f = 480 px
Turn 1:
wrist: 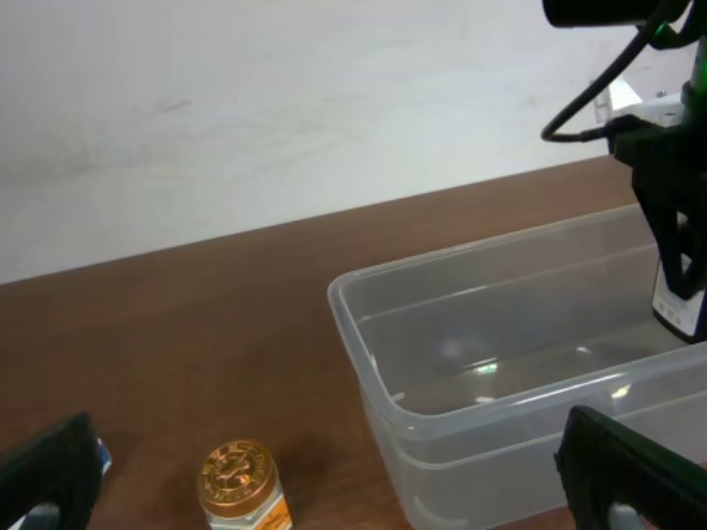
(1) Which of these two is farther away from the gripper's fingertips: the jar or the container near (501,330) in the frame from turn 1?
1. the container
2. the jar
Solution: 1
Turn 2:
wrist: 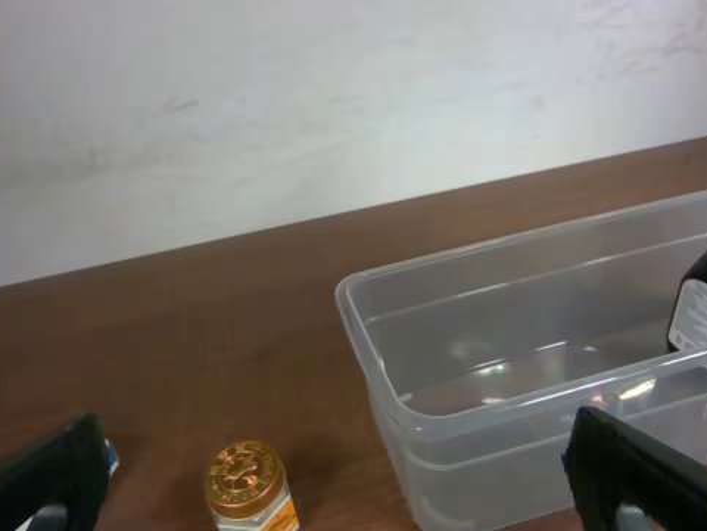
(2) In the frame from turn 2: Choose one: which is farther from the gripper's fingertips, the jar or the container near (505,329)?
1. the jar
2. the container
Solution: 2
